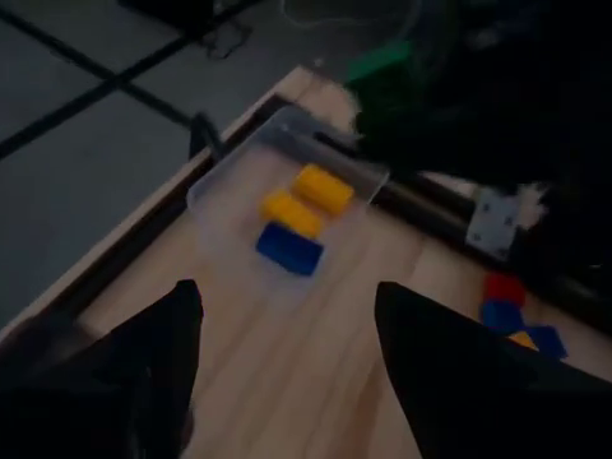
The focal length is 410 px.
**Question:** In the camera image, which one lacks the other on its left side: the small red block located at (x=504, y=287) or the yellow brick located at (x=318, y=185)? Answer in JSON.
**Answer:** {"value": "the yellow brick"}

**Question:** Which direction, left or right, must x grow across the image so that the yellow brick located at (x=318, y=185) gets a smaller x than the small red block located at (x=504, y=287)? Answer in JSON.
**Answer:** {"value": "right"}

**Question:** If the image is read out row by row starting from the top, is the small red block located at (x=504, y=287) reached after the yellow brick located at (x=318, y=185)? Answer in JSON.
**Answer:** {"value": "yes"}

